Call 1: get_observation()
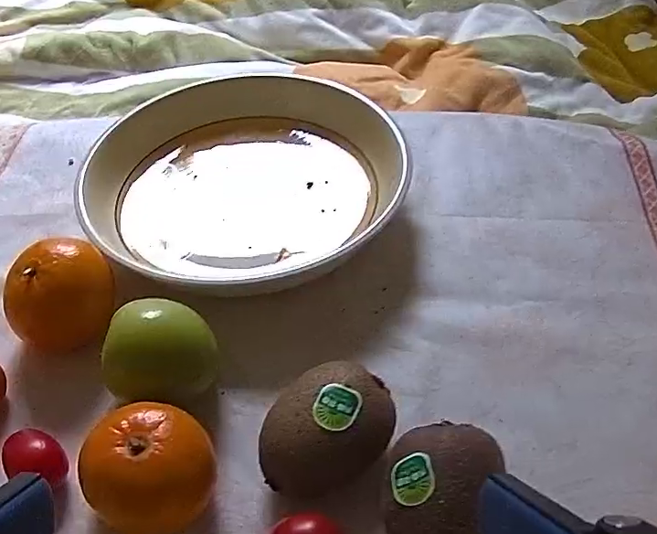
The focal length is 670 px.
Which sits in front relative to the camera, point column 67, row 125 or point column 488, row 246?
Point column 488, row 246.

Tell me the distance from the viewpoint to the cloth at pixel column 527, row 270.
37.6cm.

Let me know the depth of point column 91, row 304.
32.4cm.

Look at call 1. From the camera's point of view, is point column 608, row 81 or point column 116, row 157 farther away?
Point column 608, row 81.

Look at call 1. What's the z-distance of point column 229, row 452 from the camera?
30.2cm.

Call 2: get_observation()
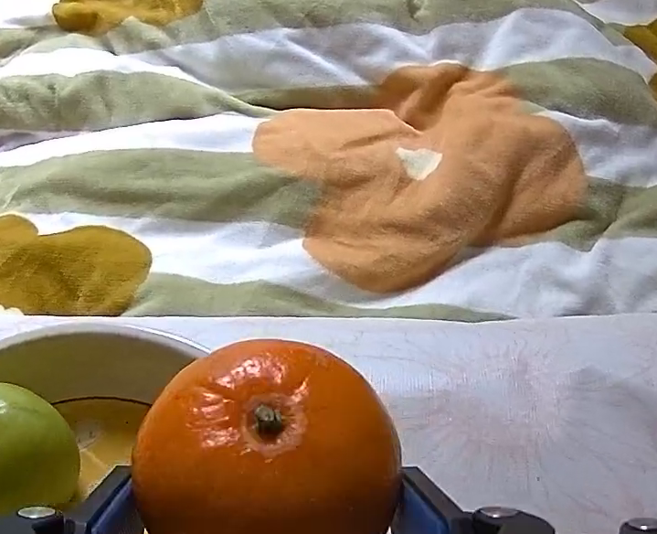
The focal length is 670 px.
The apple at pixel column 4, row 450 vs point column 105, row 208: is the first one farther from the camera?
No.

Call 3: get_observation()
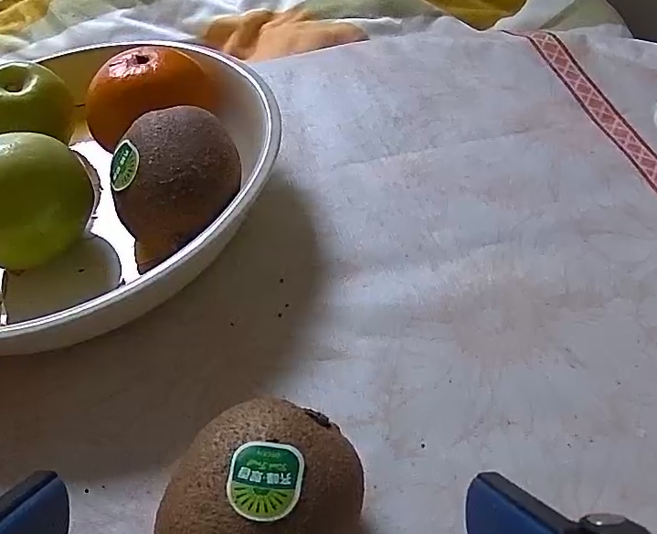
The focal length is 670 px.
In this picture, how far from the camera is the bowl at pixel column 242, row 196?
23.6cm.

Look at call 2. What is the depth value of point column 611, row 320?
28.6cm.

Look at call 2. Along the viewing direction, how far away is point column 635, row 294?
46.9cm.

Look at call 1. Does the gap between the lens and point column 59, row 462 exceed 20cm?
Yes.

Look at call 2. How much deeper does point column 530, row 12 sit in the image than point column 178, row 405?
51.3cm.

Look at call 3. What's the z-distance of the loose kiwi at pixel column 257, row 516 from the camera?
15.2cm.

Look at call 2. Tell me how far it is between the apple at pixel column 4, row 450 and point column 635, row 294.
43.2cm.

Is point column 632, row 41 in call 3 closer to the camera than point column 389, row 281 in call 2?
Yes.

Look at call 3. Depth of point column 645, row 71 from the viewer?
33.1cm.

